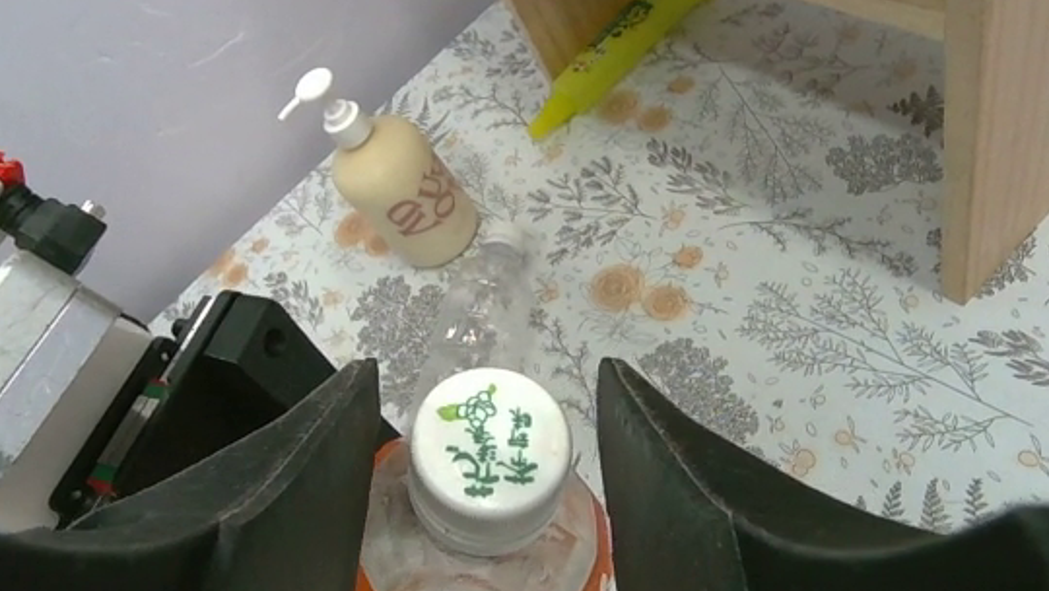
Question: Would the white bottle cap near <490, 436> make it through a 4.1 cm-wide passage?
Answer: Yes.

Question: Quick one: depth of the white bottle cap near <490, 436>? Give it in centimeters.
Answer: 13.6 cm.

